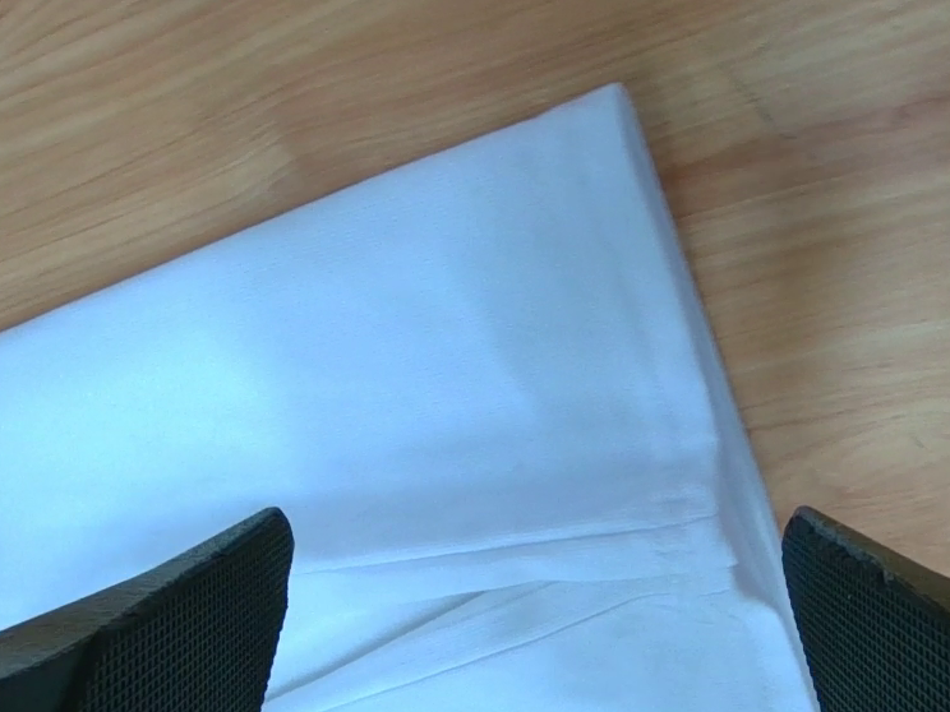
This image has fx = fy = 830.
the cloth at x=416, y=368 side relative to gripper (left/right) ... left
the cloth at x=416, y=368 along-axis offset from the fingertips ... 6.9 centimetres
